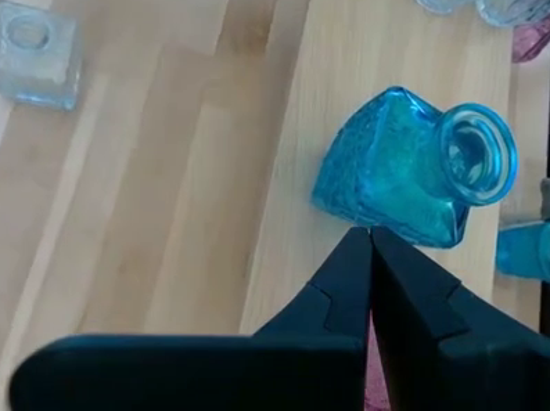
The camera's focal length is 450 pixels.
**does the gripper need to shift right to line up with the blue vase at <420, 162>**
Yes.

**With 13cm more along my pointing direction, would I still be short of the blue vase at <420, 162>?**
No.

